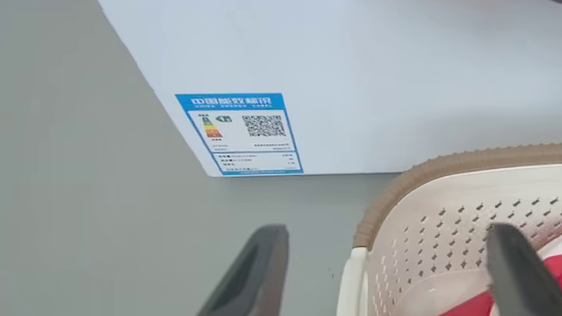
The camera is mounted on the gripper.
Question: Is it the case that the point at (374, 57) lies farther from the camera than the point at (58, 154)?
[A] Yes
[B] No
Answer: B

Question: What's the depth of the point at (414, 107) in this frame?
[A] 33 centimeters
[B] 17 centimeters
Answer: A

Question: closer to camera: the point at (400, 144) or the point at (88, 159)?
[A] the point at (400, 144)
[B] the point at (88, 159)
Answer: A

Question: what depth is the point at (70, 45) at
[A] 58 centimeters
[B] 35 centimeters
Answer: A

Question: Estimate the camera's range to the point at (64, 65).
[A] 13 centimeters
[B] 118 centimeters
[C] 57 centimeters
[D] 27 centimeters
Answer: C

